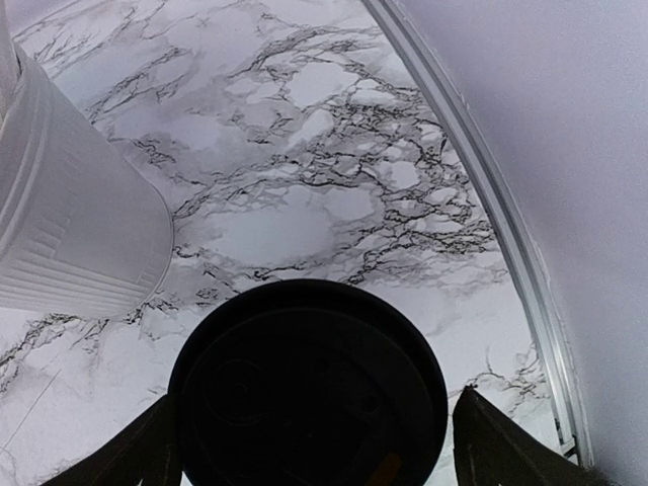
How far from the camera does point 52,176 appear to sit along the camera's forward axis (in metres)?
0.098

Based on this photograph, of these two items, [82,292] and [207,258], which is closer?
[82,292]

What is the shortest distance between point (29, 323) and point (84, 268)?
0.145 metres

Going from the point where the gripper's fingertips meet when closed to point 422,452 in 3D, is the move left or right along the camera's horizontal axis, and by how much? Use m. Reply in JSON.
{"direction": "right", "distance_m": 0.028}

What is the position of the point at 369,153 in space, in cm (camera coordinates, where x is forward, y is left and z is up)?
(23.9, -3.8, 6.1)

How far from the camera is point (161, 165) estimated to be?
0.765 feet

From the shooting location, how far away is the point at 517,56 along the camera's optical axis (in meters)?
0.213

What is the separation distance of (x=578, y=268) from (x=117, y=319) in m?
0.337

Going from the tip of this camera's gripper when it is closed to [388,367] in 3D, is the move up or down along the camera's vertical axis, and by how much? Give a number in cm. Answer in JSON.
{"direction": "up", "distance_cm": 1.8}

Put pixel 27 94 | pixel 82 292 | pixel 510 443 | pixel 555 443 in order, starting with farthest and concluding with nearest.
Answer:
pixel 555 443
pixel 82 292
pixel 27 94
pixel 510 443

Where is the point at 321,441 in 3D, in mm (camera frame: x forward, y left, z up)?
(84, -2, -55)

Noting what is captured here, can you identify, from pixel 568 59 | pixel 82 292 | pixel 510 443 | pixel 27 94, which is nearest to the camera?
pixel 510 443

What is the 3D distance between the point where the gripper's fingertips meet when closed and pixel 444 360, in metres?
0.142

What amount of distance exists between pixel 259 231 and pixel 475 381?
175 mm

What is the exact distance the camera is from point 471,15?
0.240 m

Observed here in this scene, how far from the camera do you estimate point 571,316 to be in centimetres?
22.8

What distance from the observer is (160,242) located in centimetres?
20.2

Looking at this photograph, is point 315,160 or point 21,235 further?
point 315,160

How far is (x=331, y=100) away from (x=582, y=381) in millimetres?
307

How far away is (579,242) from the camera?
0.211 meters

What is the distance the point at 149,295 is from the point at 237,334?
144 mm

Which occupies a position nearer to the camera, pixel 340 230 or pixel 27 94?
pixel 27 94

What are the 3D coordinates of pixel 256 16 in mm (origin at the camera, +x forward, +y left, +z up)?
(272, 54, 204)

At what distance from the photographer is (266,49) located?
261mm

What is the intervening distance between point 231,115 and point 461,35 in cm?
22.0

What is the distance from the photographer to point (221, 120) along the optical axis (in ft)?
0.797

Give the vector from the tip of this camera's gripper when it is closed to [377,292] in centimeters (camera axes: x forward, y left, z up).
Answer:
(12.2, -3.7, 1.9)
